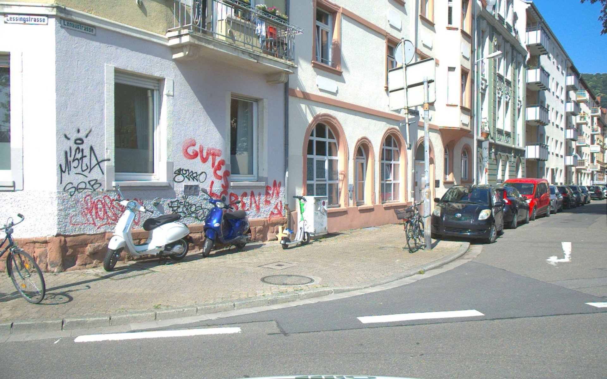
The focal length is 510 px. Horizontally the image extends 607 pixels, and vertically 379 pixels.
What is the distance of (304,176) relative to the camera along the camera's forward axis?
1440cm

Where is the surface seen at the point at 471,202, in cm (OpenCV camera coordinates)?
(460, 43, 1442)

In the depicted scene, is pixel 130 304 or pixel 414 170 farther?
pixel 414 170

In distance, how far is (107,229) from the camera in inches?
364

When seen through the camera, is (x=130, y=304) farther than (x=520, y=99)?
No

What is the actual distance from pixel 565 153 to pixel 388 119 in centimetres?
4429

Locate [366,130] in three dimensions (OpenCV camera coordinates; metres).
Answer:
(2.01, -1.81, 17.51)

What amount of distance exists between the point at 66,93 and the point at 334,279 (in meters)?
5.38

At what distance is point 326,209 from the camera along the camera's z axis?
1403 cm

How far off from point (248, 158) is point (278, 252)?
296 cm

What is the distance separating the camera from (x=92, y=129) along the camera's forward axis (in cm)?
897

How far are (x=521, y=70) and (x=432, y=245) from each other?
30609mm

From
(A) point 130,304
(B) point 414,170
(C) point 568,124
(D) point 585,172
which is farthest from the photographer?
(D) point 585,172

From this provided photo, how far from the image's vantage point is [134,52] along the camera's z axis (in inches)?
383

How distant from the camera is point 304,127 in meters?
14.4

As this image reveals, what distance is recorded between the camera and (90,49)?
28.5 ft

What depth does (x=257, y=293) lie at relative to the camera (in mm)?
7243

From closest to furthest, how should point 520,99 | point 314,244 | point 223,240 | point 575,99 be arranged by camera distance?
point 223,240 → point 314,244 → point 520,99 → point 575,99

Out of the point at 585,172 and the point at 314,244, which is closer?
the point at 314,244

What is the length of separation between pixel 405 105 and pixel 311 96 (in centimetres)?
306

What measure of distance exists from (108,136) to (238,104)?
4.48 metres

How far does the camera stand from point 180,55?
1038cm

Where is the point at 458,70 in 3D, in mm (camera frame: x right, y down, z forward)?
(6877, -5058, 23363)
